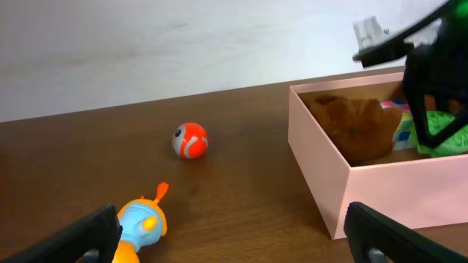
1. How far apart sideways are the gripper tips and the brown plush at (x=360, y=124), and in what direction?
Looks like 169 millimetres right.
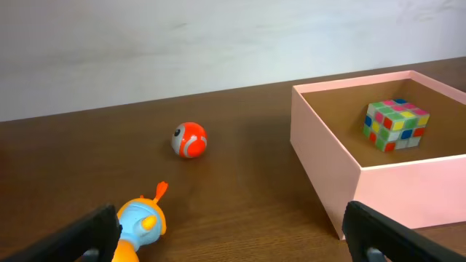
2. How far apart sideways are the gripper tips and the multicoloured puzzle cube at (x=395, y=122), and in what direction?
Looks like 228 millimetres right.
